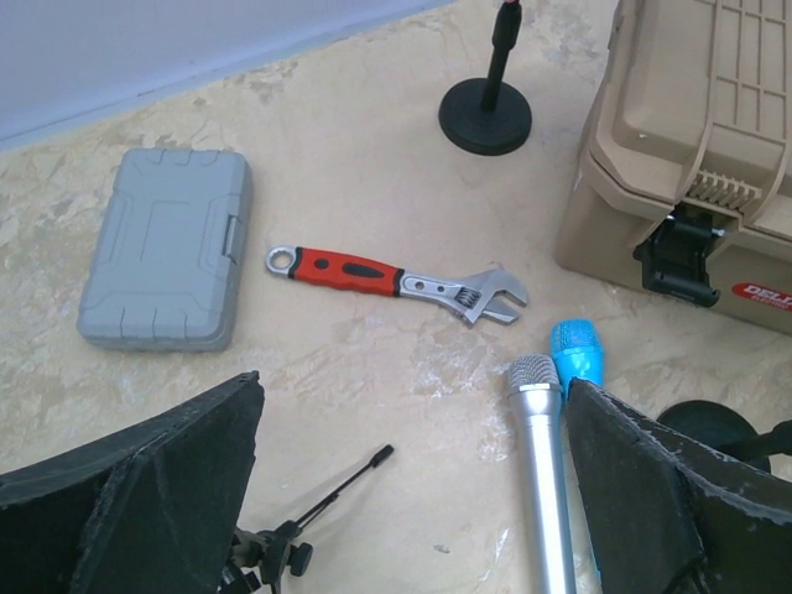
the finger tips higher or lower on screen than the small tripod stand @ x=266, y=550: higher
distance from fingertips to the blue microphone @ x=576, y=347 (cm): 34.4
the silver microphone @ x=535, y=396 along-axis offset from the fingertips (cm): 15.9
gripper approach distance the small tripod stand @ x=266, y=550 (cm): 2.8
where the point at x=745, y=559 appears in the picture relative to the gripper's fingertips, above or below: below
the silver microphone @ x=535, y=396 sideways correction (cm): right: 8.6
